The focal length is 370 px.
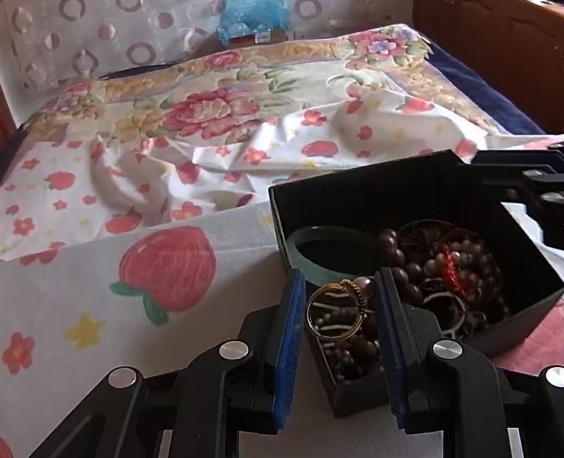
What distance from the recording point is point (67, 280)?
259 mm

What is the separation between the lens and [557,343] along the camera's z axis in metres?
0.18

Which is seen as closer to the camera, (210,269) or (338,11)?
(210,269)

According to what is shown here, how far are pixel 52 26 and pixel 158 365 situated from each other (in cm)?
204.6

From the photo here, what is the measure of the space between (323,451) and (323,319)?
7.4 centimetres

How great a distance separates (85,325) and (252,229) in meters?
0.14

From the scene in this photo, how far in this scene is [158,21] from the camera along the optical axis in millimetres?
1635

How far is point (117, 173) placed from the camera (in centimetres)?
78.3

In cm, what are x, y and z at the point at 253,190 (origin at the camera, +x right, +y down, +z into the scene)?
(-5.5, -7.4, 71.6)

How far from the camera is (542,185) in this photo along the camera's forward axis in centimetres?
11.4

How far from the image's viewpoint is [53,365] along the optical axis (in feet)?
0.68

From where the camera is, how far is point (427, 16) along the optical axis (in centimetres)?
176.1

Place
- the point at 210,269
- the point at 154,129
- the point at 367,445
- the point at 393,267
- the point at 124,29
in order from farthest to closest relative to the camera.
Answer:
1. the point at 124,29
2. the point at 154,129
3. the point at 210,269
4. the point at 393,267
5. the point at 367,445

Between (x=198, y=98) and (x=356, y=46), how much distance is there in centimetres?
59.5

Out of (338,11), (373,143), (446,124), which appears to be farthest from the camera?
(338,11)

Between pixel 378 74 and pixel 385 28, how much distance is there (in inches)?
12.78

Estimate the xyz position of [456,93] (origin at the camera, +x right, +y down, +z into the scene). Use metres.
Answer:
(0.500, -0.390, 0.937)

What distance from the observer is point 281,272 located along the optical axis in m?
0.25

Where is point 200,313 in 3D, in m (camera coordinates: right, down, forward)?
(-0.053, 0.055, 0.232)

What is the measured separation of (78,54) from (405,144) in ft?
5.95

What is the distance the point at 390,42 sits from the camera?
1.17 metres

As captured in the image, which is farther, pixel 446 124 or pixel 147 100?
pixel 147 100
